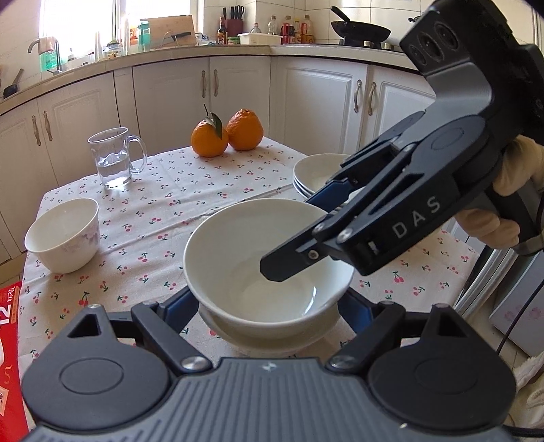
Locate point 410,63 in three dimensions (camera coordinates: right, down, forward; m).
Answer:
(0.475, -0.556, 0.621)

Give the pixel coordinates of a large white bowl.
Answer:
(258, 258)

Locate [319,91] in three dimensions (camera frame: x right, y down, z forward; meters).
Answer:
(0.232, -0.638, 1.041)

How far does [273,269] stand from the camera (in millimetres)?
132

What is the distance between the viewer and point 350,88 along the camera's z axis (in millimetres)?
901

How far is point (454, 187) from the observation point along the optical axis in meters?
0.069

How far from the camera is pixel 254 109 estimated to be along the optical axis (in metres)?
1.322

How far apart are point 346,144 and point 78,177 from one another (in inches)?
48.71

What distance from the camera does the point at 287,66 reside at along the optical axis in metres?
1.119

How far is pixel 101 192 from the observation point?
0.383 metres

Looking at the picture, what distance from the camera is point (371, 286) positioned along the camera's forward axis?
9.53 inches

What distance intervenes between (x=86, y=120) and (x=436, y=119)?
3.920 ft

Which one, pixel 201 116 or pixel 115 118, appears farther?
pixel 201 116

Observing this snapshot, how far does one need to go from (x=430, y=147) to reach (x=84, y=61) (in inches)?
65.66

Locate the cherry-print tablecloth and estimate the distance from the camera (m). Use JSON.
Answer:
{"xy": [163, 217], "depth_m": 0.329}

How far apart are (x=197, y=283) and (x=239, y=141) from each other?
0.437m

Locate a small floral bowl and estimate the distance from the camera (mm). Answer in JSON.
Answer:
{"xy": [63, 234], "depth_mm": 250}

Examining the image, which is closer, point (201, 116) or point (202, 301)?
point (202, 301)

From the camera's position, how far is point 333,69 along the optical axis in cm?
91.8

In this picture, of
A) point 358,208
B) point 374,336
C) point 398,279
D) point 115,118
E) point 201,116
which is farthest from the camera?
point 201,116
